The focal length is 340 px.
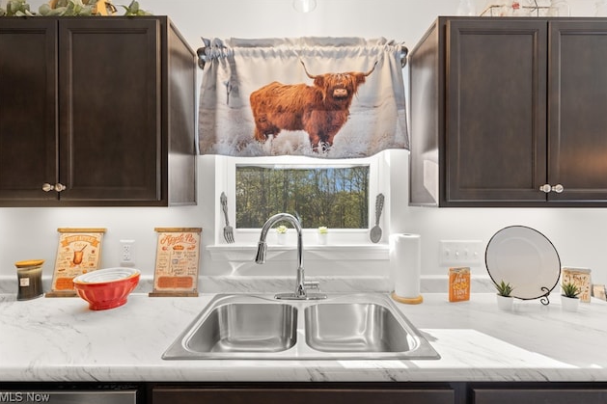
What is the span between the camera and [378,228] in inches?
70.5

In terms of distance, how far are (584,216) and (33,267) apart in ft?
8.72

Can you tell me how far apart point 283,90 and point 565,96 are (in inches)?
45.6

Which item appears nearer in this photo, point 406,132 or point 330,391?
point 330,391

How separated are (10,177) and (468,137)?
5.93ft

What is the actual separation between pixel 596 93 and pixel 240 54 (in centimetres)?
149

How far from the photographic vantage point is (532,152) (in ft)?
4.39

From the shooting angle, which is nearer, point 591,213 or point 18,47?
point 18,47

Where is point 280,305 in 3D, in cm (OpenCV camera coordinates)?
(-10, 46, 152)

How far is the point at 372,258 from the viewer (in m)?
1.71

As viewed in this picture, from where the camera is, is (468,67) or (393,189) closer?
(468,67)

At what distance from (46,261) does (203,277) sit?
2.54 ft

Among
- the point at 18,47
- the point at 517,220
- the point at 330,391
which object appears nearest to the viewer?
the point at 330,391

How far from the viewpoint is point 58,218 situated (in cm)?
168

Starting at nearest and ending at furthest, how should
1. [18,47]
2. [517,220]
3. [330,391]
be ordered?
[330,391] < [18,47] < [517,220]

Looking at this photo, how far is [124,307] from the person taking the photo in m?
1.47

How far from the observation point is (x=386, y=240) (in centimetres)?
178

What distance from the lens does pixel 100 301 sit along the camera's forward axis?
55.1 inches

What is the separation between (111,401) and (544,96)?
1820 mm

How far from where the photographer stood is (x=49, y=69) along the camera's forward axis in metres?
1.32

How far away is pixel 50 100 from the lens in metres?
1.32

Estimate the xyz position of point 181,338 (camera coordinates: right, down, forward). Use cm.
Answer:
(-41, 46, 115)

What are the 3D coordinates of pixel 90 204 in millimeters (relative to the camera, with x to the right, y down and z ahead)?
(-847, 12, 1355)
